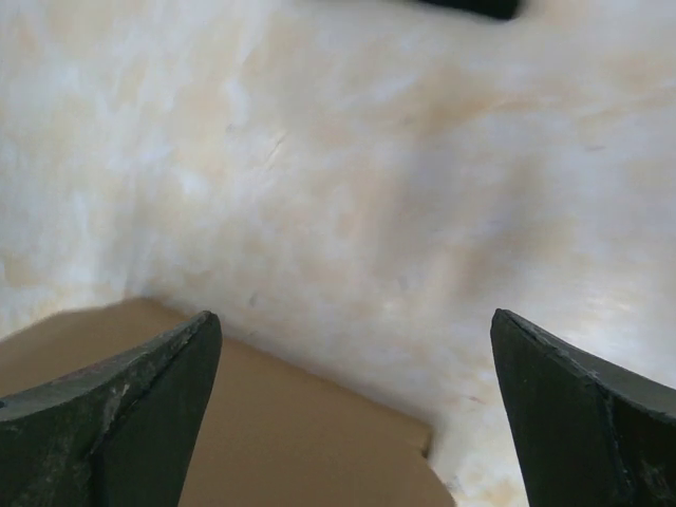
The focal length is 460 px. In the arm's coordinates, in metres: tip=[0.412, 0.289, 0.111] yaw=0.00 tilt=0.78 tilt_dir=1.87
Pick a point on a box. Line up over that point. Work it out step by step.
Box: pixel (300, 444)
Where the gripper would land: (409, 273)
Error right in the image ≈ -0.042 m
Error up in the image ≈ -0.077 m
Image right, in the arm's axes = (cos(yaw), sin(yaw)) = (cos(0.00), sin(0.00)) = (1.000, 0.000)
Image up, in the arm's axes = (-sin(yaw), cos(yaw)) = (0.000, 1.000)
Move = error right × image right + error up × image up = -0.042 × (1.000, 0.000) + (-0.077) × (0.000, 1.000) = (-0.042, -0.077) m
Goal = tip + move = (0.412, 0.289) + (-0.042, -0.077) = (0.370, 0.212) m
Length of the move = √((-0.042)² + (-0.077)²) = 0.088 m
Lined up before moving (within 0.02 m)? 0.088 ≥ 0.02, so no
